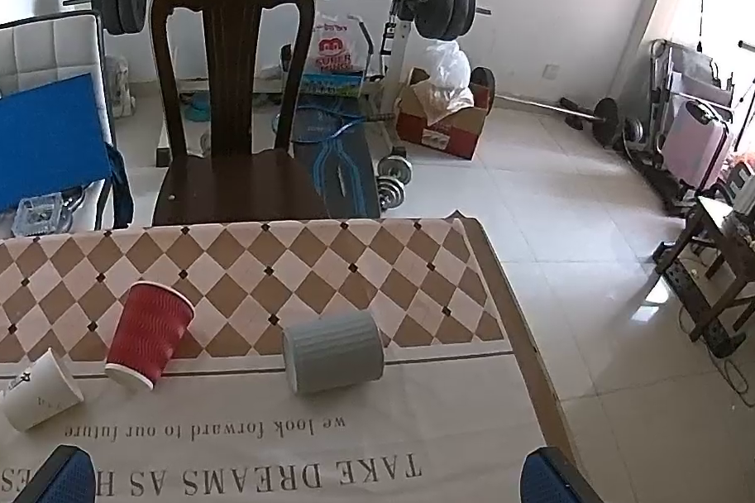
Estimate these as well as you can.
(1) State whether the white cup @ column 39, row 391 lies to the right or left of the grey ribbed cup @ column 332, row 353 as seen in the image.
Solution: left
(2) Would a finger opening of 30 centimeters be wide enough for the grey ribbed cup @ column 332, row 353? True or false?
Solution: True.
